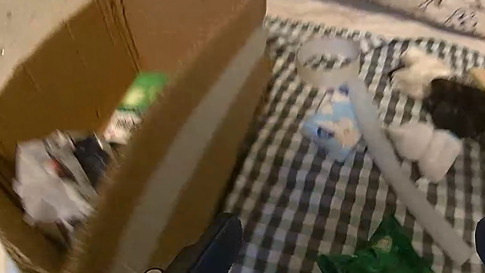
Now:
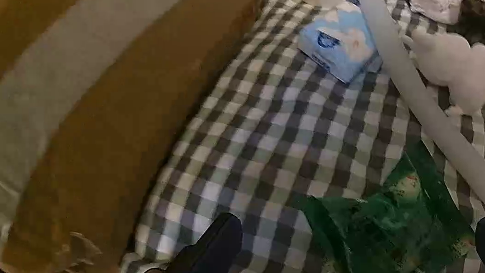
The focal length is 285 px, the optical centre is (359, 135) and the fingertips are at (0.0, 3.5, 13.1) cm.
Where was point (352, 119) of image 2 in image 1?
[346, 193]
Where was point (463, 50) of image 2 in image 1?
[427, 136]
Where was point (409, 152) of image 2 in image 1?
[386, 219]
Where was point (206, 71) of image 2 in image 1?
[234, 155]
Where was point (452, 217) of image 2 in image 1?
[417, 262]
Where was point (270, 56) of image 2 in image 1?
[282, 141]
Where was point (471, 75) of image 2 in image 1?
[434, 155]
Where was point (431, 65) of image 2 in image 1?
[403, 148]
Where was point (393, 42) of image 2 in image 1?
[375, 130]
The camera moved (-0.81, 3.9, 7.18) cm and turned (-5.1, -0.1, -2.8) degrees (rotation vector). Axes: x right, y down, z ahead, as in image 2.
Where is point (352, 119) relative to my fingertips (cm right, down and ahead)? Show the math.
In image 1: (346, 193)
Lens distortion: small
Corrected for the turn = (346, 193) rotated by (5.1, 0.1, 2.8) degrees = (345, 166)
Parallax in y = 166 − 119 = 47 px
Pixels from centre = 166 − 135 = 31 px
Depth = (focal length × move down − pixels from centre × move ahead) ÷ parallax = (285 × 3.9 − 31 × 7.18) ÷ 47 = (1111.5 − 222.58) ÷ 47 = 888.92 ÷ 47 = 18.9 cm
Right of the camera = (x − centre x) × depth ÷ focal length = (352 − 359) × 18.9 ÷ 285 = -0.5 cm
Down from the camera = (y − centre y) × depth ÷ focal length = (119 − 135) × 18.9 ÷ 285 = -1.1 cm
Offset = (right, down, depth) − fingertips = (-0.5, -1.1, 18.9) − (0.0, 3.5, 13.1) = (-0.5, -4.6, 5.8) cm
Is that point where the fingertips would close? no
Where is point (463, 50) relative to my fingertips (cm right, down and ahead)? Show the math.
In image 1: (427, 136)
Lens distortion: too large to triangulate
Depth ≈ 17.5 cm
Right of the camera ≈ 7.0 cm
Down from the camera ≈ -5.7 cm
Offset = (right, down, depth) − fingertips = (7.0, -5.7, 17.5) − (0.0, 3.5, 13.1) = (7.0, -9.2, 4.4) cm
Is that point where the fingertips would close? no
